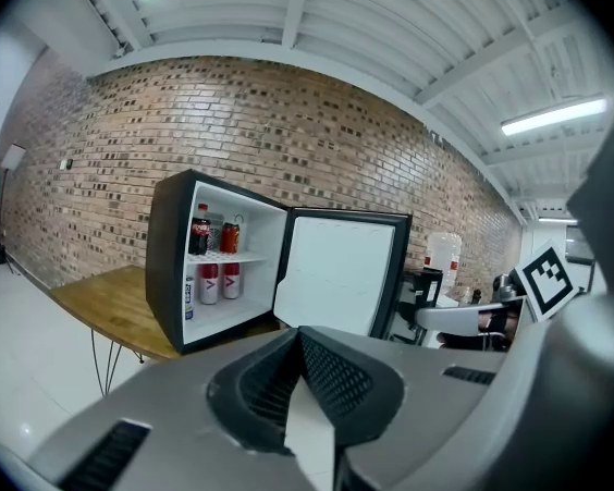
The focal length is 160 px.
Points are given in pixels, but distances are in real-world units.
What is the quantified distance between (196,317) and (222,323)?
0.299ft

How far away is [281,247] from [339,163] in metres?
0.816

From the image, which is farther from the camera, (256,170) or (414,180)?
(414,180)

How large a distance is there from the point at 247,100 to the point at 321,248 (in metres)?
1.177

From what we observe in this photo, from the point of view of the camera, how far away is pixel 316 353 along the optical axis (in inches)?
3.17

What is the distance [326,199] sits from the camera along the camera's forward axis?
43.45 inches

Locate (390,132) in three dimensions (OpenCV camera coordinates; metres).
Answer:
(0.740, -0.972, 1.182)

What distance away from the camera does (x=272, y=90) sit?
90.8cm

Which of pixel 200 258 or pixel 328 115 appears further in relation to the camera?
pixel 328 115

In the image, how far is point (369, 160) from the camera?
1156 mm

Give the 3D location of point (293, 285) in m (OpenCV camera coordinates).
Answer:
(-0.048, 0.146, 0.586)

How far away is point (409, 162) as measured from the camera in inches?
49.72

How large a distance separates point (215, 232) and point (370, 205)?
3.526 ft

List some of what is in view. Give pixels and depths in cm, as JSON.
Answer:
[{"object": "fridge", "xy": [168, 271], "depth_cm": 32.4}]

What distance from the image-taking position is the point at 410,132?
1.243 meters

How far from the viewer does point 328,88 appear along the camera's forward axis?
39.57 inches

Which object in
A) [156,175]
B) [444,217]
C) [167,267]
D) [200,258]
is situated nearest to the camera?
[167,267]

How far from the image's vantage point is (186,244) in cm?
31.9
